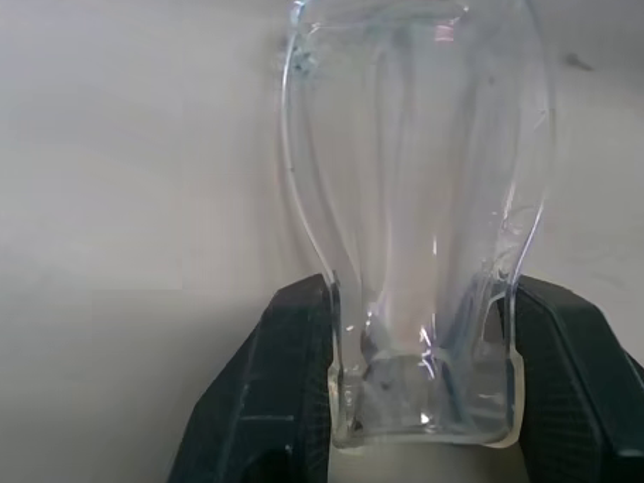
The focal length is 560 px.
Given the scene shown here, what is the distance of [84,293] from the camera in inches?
4.43

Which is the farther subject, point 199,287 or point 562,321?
point 199,287

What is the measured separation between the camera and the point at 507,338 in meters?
0.095

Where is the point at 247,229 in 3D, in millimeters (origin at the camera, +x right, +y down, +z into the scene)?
(-15, -2, 118)

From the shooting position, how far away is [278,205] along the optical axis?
12.3 centimetres

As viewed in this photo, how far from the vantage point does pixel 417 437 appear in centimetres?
9.2

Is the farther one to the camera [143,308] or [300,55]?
[300,55]

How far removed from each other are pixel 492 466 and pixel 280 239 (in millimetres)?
60

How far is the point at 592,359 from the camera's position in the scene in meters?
0.067

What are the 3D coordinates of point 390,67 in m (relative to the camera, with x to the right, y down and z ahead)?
(0.018, -0.045, 0.144)

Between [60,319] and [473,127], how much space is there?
9.9 centimetres

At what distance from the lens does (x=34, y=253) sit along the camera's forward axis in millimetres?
119

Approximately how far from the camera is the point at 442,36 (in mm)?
147

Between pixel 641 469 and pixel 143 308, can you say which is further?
pixel 143 308

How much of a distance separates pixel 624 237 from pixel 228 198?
0.082 meters

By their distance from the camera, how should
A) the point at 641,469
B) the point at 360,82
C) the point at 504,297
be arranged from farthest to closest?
the point at 360,82 → the point at 504,297 → the point at 641,469

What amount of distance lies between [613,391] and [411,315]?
1.84 inches

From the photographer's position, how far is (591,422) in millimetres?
60

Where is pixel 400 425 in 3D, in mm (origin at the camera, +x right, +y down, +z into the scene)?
(13, 32, 93)

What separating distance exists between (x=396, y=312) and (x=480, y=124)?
0.180ft

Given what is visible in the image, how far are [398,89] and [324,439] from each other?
3.66 inches

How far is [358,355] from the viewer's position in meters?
0.102

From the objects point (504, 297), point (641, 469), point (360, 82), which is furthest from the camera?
point (360, 82)
